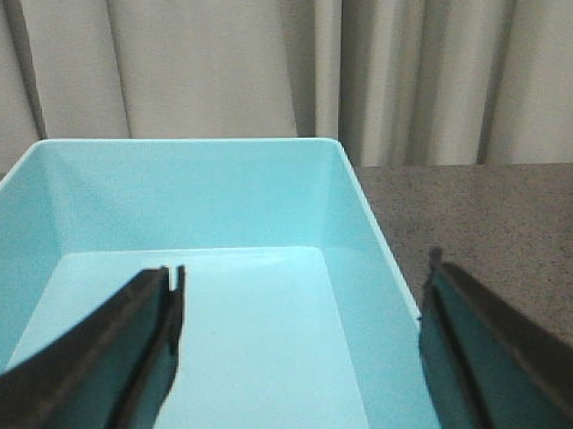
Judging from the image, how far is the spot at pixel (287,173) from the blue box at pixel (213,229) (cm)? Just the number.
8.0

Judging from the image, how far is the spot at pixel (25,409) from the spot at pixel (482,91) (cm)? Just the number.
68.0

Judging from the image, how far is the spot at pixel (219,91) from the spot at pixel (278,20) (cm)? Just the number.
9.9

Judging from the image, how far is the spot at pixel (531,59) from the spot at pixel (98,394) (cm)? Just the number.
69.0

Which is the more faraway one, the spot at pixel (25,409) or the blue box at pixel (213,229)?
blue box at pixel (213,229)

